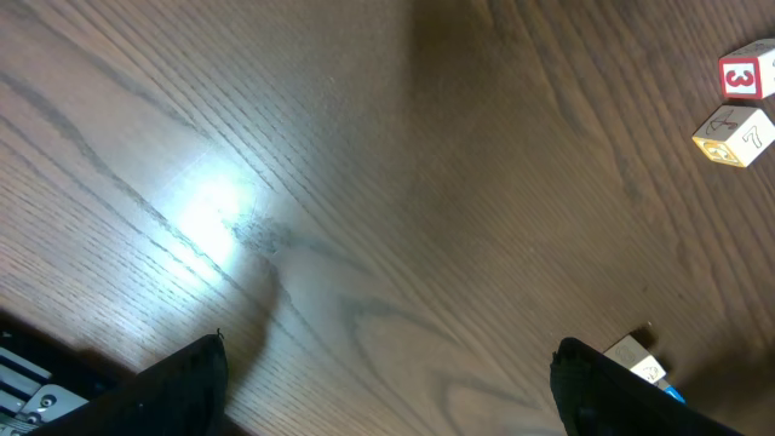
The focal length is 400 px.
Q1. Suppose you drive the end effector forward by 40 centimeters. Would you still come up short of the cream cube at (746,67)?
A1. no

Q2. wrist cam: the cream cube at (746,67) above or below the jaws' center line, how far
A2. 4.8 centimeters up

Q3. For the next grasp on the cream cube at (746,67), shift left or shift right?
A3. right

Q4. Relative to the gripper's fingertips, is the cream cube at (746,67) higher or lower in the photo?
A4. higher

